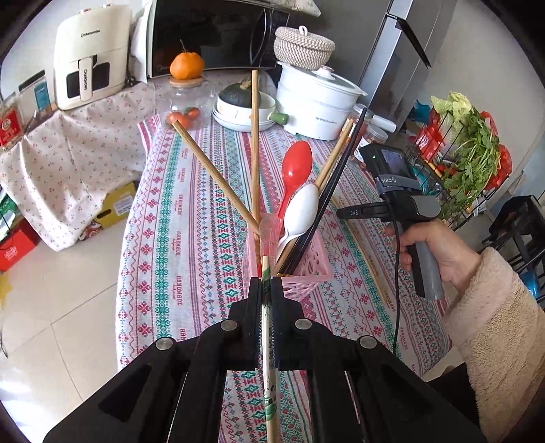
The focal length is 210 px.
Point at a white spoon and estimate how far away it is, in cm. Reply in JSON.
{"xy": [300, 213], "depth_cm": 19.5}
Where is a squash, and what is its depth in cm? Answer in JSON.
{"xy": [235, 96], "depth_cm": 42.3}
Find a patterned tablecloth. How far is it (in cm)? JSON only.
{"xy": [191, 218], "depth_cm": 31.6}
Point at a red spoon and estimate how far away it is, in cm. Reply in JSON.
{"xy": [295, 169], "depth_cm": 18.0}
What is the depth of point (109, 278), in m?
0.502
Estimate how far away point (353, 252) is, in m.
0.342
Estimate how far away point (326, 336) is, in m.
0.072
